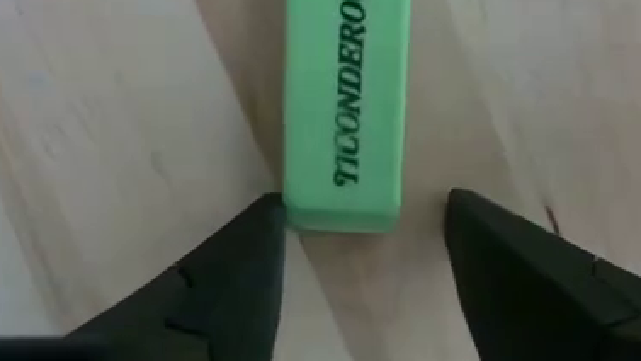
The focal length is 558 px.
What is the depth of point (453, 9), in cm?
10.2
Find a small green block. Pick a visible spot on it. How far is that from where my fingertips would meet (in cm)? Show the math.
Where the fingertips would meet: pixel (377, 222), depth: about 10.9 cm
Small green block: pixel (349, 72), depth: about 9.1 cm
Forward = object depth - fingertip depth = 9.1 - 10.9 = -1.8 cm
Right of the fingertips: about -0.6 cm
Down from the fingertips: about -2.8 cm
Distance = sqrt(forward^2 + right^2 + down^2) = sqrt((-1.8)^2 + (-0.6)^2 + (-2.8)^2) = 3.4 cm
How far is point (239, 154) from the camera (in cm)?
10.9
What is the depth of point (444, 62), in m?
0.103
